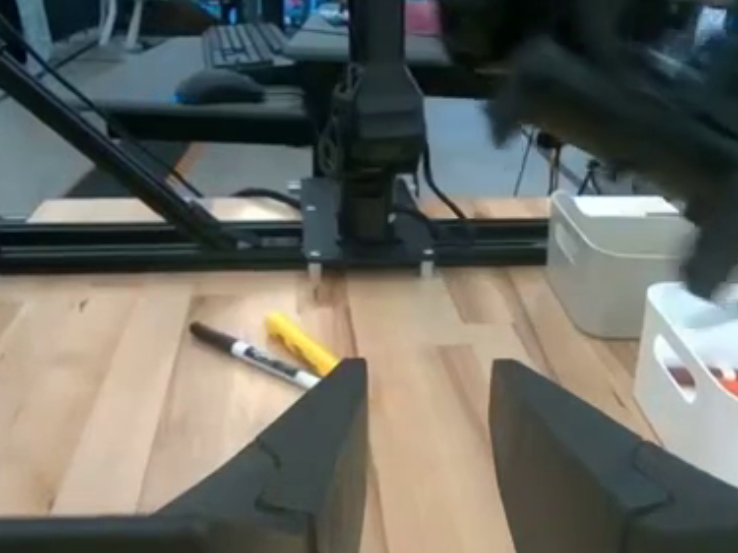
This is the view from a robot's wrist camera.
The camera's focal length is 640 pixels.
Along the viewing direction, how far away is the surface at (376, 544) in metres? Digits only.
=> 0.344
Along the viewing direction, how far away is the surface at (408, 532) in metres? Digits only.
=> 0.351
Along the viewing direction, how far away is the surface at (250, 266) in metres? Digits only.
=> 0.606
